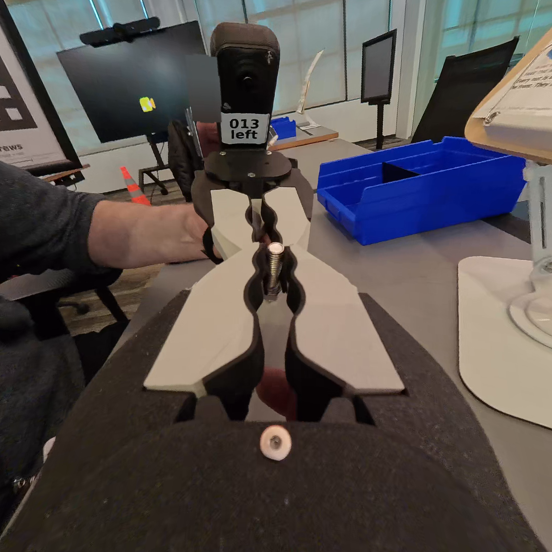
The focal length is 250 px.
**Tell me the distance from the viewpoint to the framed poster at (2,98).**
Roughly 0.49 m.

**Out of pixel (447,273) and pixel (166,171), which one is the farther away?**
Pixel (166,171).

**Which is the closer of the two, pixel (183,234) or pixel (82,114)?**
Pixel (183,234).

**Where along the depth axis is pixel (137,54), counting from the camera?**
Roughly 2.85 m.

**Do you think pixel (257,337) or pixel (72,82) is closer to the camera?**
Pixel (257,337).

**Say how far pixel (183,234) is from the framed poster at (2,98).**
Roughly 0.54 m.

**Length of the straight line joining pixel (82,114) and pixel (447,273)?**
Roughly 5.88 m.

